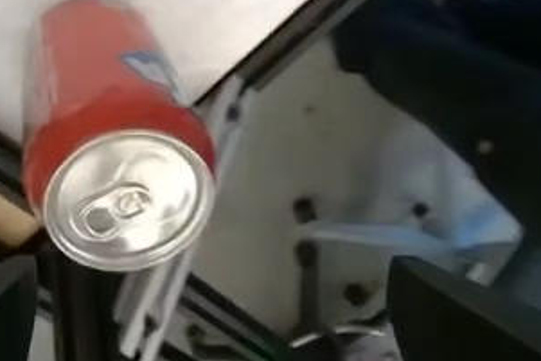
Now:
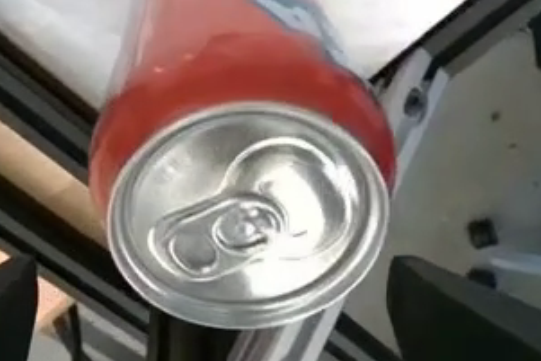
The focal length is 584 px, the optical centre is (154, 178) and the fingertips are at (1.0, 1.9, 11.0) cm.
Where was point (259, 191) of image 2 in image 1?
[137, 181]
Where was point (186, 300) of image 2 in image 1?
[95, 255]
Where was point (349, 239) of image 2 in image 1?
[191, 208]
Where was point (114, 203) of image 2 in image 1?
[47, 197]
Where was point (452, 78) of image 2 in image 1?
[259, 91]
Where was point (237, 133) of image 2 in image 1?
[121, 148]
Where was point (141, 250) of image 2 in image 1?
[65, 225]
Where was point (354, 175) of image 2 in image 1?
[192, 169]
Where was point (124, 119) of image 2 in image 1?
[49, 144]
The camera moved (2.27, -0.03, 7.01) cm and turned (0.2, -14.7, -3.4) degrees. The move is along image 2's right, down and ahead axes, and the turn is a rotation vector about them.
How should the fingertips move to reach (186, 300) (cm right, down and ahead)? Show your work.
Same point in image 1: (95, 255)
Lens distortion: small
With the camera's turn undone = (95, 255) rotated by (-0.2, 14.7, 3.4) degrees = (241, 258)
Shift in x = 241 − 186 = 55 px
Pixels from centre = 241 − 154 = 87 px
Depth = (focal length × move right − pixels from centre × move ahead) ÷ shift = (584 × 2.27 − 87 × 7.01) ÷ 55 = (1325.68 − 609.87) ÷ 55 = 715.81 ÷ 55 = 13.0 cm
Right of the camera = (x − centre x) × depth ÷ focal length = (186 − 154) × 13.0 ÷ 584 = 0.7 cm
Down from the camera = (y − centre y) × depth ÷ focal length = (300 − 178) × 13.0 ÷ 584 = 2.7 cm
Offset = (right, down, depth) − fingertips = (0.7, 2.7, 13.0) − (1.0, 1.9, 11.0) = (-0.3, 0.8, 2.0) cm
Between the fingers? no
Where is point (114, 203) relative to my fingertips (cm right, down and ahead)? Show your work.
Same point in image 1: (47, 197)
Lens distortion: small
With the camera's turn undone = (47, 197) rotated by (-0.2, 14.7, 3.4) degrees = (197, 197)
Shift in x = 197 − 114 = 83 px
Pixels from centre = 197 − 154 = 43 px
Depth = (focal length × move right − pixels from centre × move ahead) ÷ shift = (584 × 2.27 − 43 × 7.01) ÷ 83 = (1325.68 − 301.43) ÷ 83 = 1024.25 ÷ 83 = 12.3 cm
Right of the camera = (x − centre x) × depth ÷ focal length = (114 − 154) × 12.3 ÷ 584 = -0.8 cm
Down from the camera = (y − centre y) × depth ÷ focal length = (203 − 178) × 12.3 ÷ 584 = 0.5 cm
Offset = (right, down, depth) − fingertips = (-0.8, 0.5, 12.3) − (1.0, 1.9, 11.0) = (-1.8, -1.4, 1.3) cm
Between the fingers? no
